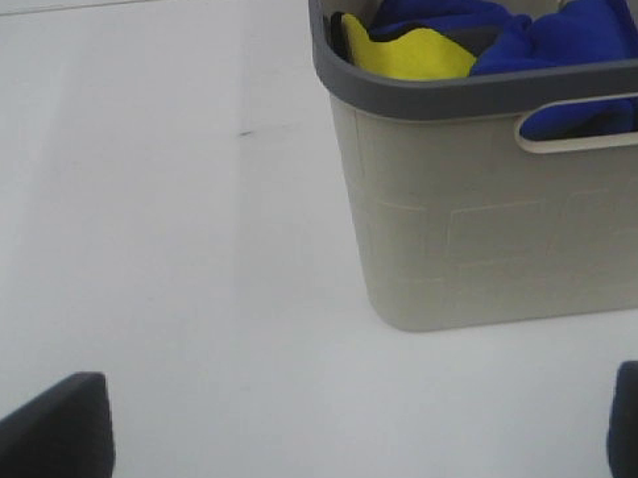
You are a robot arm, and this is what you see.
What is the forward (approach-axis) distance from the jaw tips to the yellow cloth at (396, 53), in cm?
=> Approximately 43.3 centimetres.
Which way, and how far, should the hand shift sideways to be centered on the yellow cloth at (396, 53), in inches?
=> Looks like 1.6 inches to the right.
